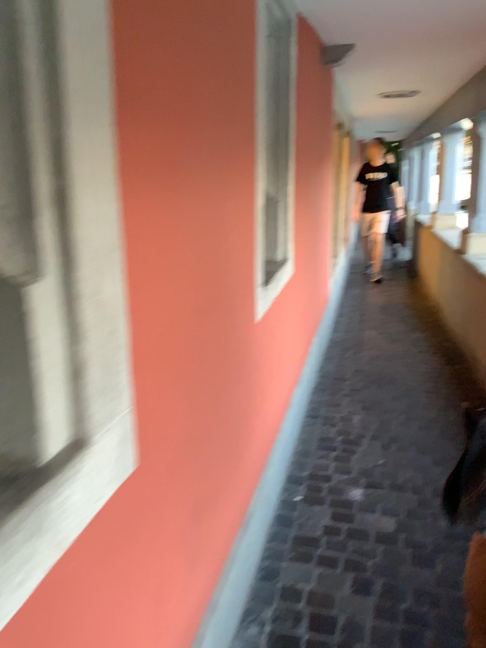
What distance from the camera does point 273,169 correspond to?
2.39 metres

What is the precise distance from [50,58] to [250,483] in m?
1.55

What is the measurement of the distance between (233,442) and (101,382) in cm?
88

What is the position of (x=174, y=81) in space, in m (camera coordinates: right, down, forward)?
(-0.12, -0.43, 0.98)

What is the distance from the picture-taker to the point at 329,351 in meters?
4.29

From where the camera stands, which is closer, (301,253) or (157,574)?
(157,574)

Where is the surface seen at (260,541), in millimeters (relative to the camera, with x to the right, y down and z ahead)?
(71, 845, 2023)

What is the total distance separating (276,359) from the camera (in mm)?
2297

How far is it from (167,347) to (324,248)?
2997 millimetres

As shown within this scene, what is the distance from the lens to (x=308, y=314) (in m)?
3.53

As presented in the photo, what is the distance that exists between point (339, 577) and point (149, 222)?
1.52 metres

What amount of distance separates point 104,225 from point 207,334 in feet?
1.78

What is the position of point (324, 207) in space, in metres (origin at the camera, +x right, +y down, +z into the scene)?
(0.56, -0.75, 3.68)

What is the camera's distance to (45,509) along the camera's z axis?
2.31 ft

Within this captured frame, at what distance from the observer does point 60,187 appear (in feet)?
2.34

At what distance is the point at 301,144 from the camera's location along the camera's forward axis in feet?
10.8

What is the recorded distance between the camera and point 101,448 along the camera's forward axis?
830 millimetres

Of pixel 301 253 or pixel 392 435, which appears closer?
pixel 392 435

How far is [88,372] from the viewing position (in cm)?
78

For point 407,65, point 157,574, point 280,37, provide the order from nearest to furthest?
point 157,574 < point 280,37 < point 407,65

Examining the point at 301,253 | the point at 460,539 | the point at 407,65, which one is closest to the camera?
the point at 460,539

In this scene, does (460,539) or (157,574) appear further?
(460,539)

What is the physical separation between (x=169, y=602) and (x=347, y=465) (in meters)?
1.60
